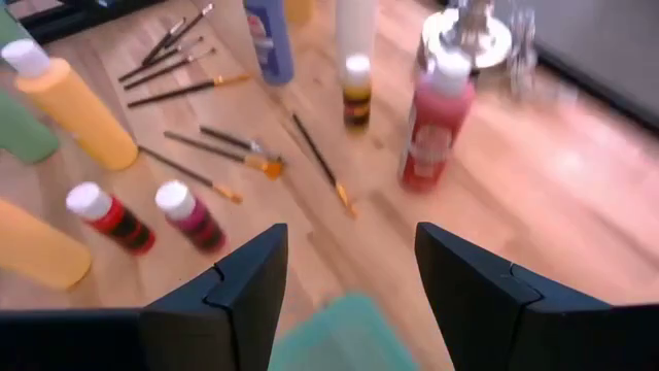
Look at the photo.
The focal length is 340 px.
the white cap near column 88, row 200 grasp width ... 0.033 m
the pink paint bottle near column 188, row 215 real width ... 0.030 m
viewer distance to the white cap near column 88, row 200 ... 0.284 m
estimated depth of the pink paint bottle near column 188, row 215 ... 0.291 m
